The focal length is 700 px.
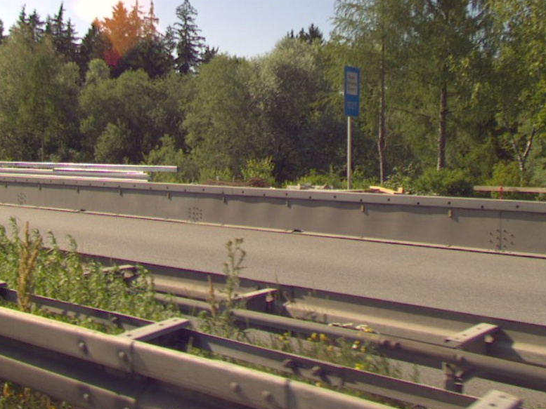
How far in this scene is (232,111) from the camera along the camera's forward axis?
147 ft

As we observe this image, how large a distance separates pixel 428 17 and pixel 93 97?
34.1 meters

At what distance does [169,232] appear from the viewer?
1270 centimetres

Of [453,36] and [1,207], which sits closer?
[1,207]

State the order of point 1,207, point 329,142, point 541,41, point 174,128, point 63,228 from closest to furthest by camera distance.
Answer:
point 63,228, point 1,207, point 541,41, point 329,142, point 174,128

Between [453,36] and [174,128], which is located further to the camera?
[174,128]

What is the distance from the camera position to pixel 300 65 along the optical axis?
40676 mm

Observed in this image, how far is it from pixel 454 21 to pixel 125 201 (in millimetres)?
13669

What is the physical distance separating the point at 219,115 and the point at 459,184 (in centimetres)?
2350

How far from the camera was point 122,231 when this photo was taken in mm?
12805

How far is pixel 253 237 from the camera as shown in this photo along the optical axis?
40.1 feet

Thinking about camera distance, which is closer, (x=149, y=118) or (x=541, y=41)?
(x=541, y=41)

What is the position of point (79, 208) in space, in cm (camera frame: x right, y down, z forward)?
(-457, 10, 1623)

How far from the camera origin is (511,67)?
71.1ft

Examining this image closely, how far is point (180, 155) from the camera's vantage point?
4644 cm

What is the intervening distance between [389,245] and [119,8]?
71.5 meters

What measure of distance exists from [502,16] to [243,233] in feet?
40.6

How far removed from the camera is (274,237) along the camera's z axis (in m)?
12.3

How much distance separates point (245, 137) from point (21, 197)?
80.8 ft

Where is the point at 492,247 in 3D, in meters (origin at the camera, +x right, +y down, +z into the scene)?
(3.19, 0.58, 10.89)

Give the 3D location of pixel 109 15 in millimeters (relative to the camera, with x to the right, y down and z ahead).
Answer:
(-18428, -20856, 76406)

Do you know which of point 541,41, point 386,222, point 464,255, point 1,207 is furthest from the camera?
point 541,41

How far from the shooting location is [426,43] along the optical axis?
23.1 metres
